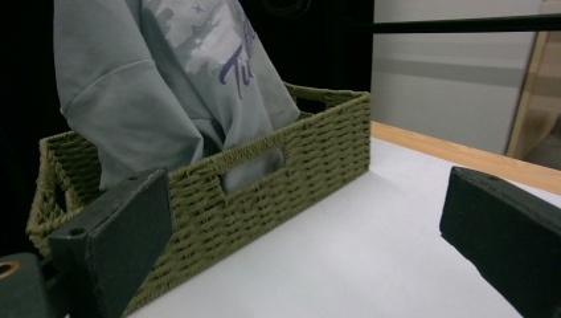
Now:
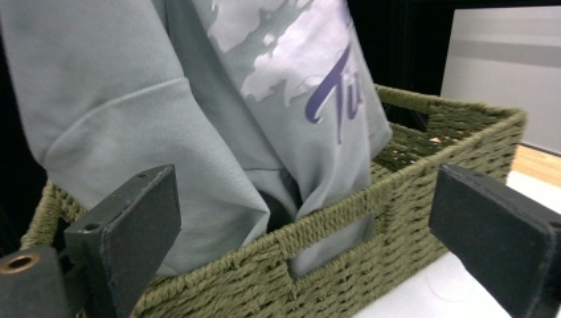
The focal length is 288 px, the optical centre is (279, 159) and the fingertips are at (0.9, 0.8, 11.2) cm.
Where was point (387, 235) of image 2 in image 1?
[285, 168]
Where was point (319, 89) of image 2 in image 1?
[225, 66]
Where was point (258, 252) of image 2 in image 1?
[200, 167]
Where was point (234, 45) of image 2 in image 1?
[180, 44]
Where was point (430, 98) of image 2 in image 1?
[324, 91]
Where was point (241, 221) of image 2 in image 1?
[188, 152]
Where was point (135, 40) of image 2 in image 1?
[127, 39]
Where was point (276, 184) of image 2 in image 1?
[210, 128]
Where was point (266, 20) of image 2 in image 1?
[196, 31]
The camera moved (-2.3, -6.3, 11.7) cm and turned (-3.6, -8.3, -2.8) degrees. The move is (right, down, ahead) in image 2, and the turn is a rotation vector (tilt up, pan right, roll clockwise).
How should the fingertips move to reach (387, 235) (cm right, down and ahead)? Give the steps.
In image 1: (285, 168)
Lens distortion: small
Corrected for the turn = (285, 168) rotated by (3.6, 8.3, 2.8) degrees = (327, 151)
Parallax in y = 151 - 235 = -84 px
Pixels from centre = 151 - 159 = -8 px
Depth = (focal length × move down - pixels from centre × move ahead) / parallax = (288 × (-6.3) - (-8) × 11.7) / (-84) = (-1814.4 - (-93.6)) / (-84) = -1720.8 / (-84) = 20.5 cm
Right of the camera = (x - centre x) × depth / focal length = (387 - 279) × 20.5 / 288 = 7.7 cm
Down from the camera = (y - centre y) × depth / focal length = (235 - 159) × 20.5 / 288 = 5.4 cm
From the fingertips = (right, down, depth) - fingertips = (7.7, 5.4, 20.5) - (0.9, 0.8, 11.2) = (6.8, 4.6, 9.3) cm
Would the fingertips close on that exact spot? no
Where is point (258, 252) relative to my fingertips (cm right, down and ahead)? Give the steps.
In image 1: (200, 167)
Lens distortion: small
Corrected for the turn = (200, 167) rotated by (3.6, 8.3, 2.8) degrees = (244, 146)
Parallax in y = 146 - 252 = -106 px
Pixels from centre = 146 - 159 = -13 px
Depth = (focal length × move down - pixels from centre × move ahead) / parallax = (288 × (-6.3) - (-13) × 11.7) / (-106) = (-1814.4 - (-152.1)) / (-106) = -1662.3 / (-106) = 15.7 cm
Right of the camera = (x - centre x) × depth / focal length = (258 - 279) × 15.7 / 288 = -1.1 cm
Down from the camera = (y - centre y) × depth / focal length = (252 - 159) × 15.7 / 288 = 5.1 cm
From the fingertips = (right, down, depth) - fingertips = (-1.1, 5.1, 15.7) - (0.9, 0.8, 11.2) = (-2.0, 4.3, 4.5) cm
Would the fingertips close on that exact spot? no
